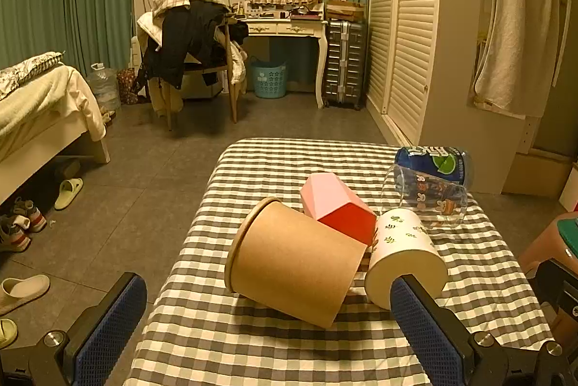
1. Cropping steadily from the left border, which object starts losing pixels first: the white paper cup near [403, 249] or the brown paper cup near [288, 262]?
1: the brown paper cup
2: the white paper cup
1
2. If the gripper were lined up over the white paper cup near [403, 249] but meant to reach the brown paper cup near [288, 262], which way should it shift in the image, left or right?
1: right
2: left
2
